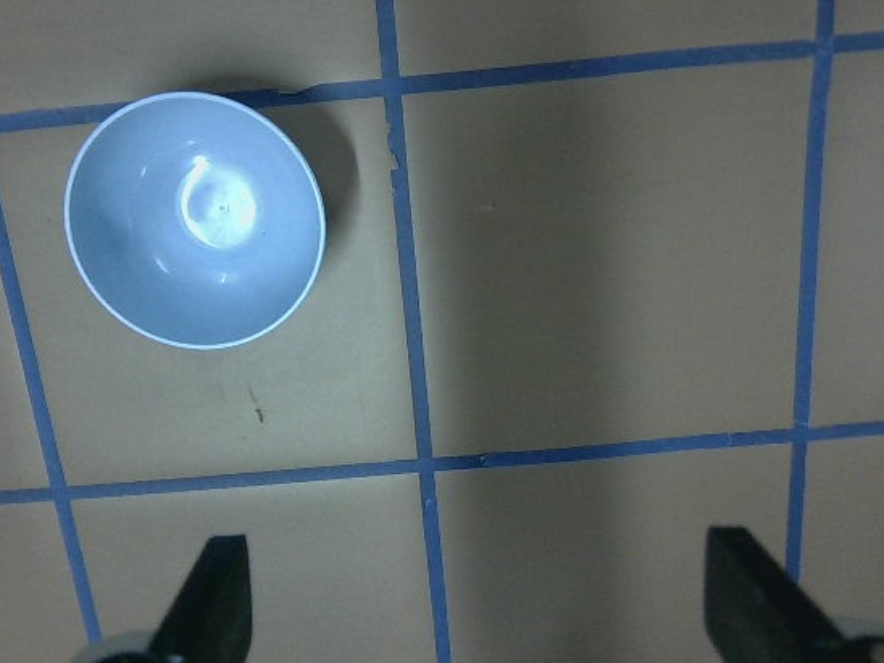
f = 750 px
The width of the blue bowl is 13 cm.
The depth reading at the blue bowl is 44 cm.
